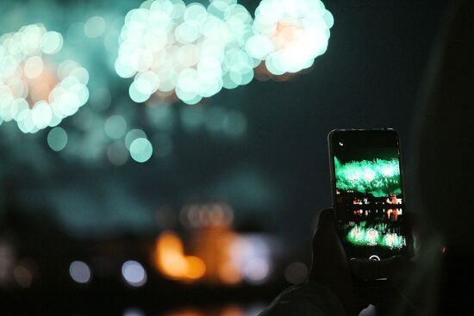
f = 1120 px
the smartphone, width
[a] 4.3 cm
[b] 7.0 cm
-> b
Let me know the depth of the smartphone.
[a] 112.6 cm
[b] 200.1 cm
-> a
